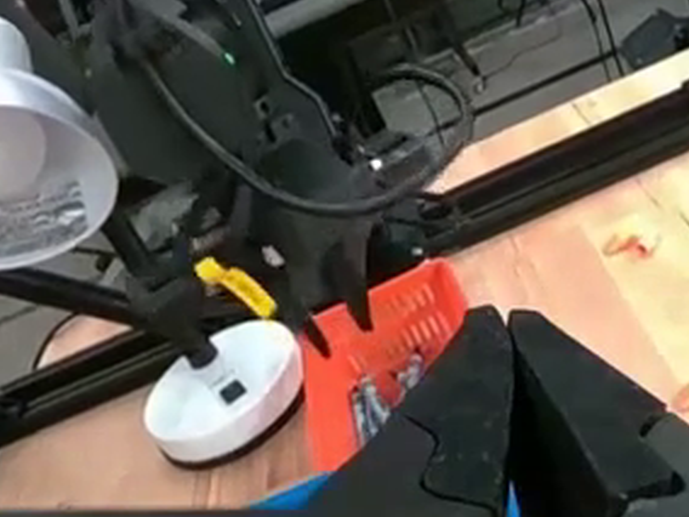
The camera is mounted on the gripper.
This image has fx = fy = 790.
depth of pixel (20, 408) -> Estimated at 29.1 inches.
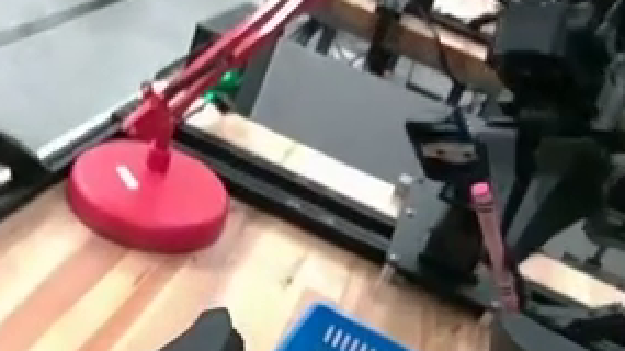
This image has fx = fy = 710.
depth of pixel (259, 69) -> Estimated at 71.2 inches.
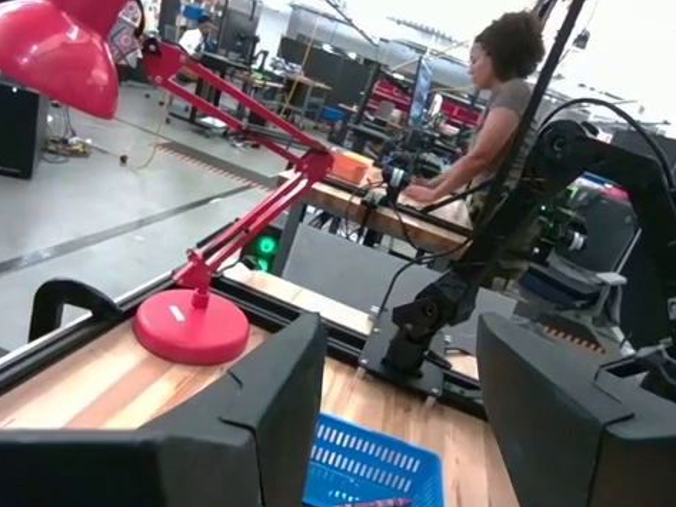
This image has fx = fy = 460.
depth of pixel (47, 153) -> Estimated at 150.6 inches.
